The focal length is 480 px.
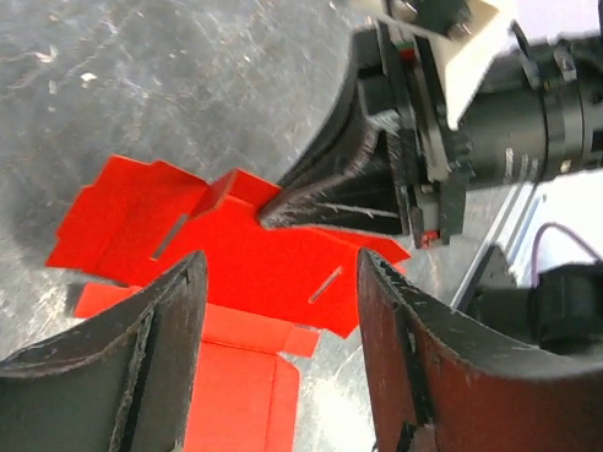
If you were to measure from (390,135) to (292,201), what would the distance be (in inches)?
3.18

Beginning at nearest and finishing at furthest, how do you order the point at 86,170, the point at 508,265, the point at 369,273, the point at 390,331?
the point at 390,331 < the point at 369,273 < the point at 86,170 < the point at 508,265

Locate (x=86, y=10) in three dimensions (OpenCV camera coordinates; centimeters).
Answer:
(-13.2, -13.2, 28.2)

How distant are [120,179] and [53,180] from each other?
0.06 meters

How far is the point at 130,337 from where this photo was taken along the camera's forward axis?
0.08m

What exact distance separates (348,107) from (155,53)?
0.567ft

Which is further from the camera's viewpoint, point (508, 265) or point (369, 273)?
point (508, 265)

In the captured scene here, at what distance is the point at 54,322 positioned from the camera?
0.25m

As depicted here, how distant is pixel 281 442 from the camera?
0.34 metres

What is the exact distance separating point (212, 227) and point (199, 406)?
0.385ft

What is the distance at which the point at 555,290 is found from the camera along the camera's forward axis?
1.505 ft

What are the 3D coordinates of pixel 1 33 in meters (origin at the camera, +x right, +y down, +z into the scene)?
(-0.162, -0.104, 0.248)

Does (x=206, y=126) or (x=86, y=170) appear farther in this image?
(x=206, y=126)

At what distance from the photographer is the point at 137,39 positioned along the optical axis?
305 millimetres

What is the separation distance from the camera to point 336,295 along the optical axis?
33.4 centimetres

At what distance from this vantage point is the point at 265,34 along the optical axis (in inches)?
15.18

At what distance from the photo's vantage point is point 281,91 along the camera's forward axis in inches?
15.29

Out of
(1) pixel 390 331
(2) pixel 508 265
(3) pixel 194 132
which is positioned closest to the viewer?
(1) pixel 390 331

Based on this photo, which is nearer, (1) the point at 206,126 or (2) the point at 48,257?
(2) the point at 48,257

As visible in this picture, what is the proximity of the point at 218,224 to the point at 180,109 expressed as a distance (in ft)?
0.34

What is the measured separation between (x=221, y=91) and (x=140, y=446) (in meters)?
0.30

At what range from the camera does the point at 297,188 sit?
0.24 meters

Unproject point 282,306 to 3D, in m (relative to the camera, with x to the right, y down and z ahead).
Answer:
(-0.013, 0.054, 0.326)
